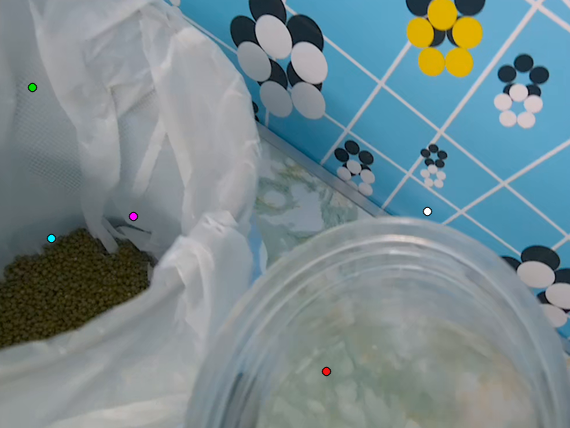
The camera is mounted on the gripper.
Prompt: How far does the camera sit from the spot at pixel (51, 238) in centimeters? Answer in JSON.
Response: {"result_cm": 47.3}

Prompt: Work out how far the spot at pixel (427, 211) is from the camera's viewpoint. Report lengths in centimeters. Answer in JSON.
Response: {"result_cm": 57.4}

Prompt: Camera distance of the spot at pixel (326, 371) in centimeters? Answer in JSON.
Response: {"result_cm": 11.0}

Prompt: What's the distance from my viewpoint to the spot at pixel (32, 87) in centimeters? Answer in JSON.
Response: {"result_cm": 33.3}

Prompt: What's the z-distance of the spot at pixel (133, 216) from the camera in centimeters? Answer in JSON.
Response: {"result_cm": 45.6}

